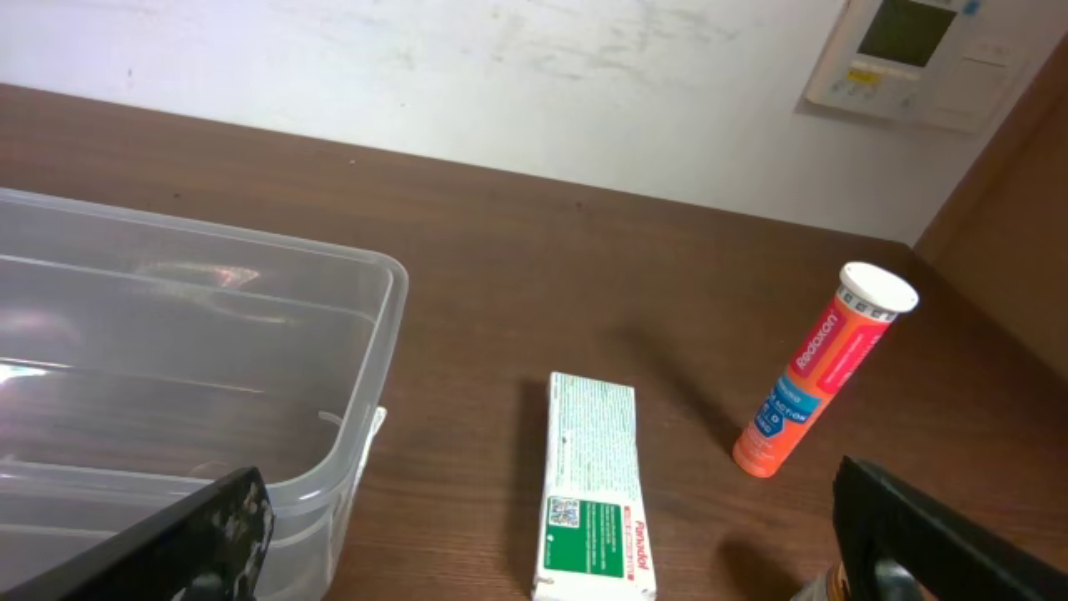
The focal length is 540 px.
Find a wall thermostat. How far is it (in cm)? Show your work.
Location: (921, 60)
Edge pixels: (818, 65), (1022, 65)
Size in pixels = 1022 − 818 = 204 px
Actual size ≈ 22.4 cm
Distance = focal length × actual size ÷ size in pixels = 540 × 22.4 ÷ 204 = 59.3 cm
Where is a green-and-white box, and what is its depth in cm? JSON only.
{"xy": [594, 556], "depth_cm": 22.9}
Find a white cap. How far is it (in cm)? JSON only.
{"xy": [870, 281], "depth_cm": 25.1}
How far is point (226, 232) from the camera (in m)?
0.244
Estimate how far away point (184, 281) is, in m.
0.258
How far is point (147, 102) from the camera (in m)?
0.545
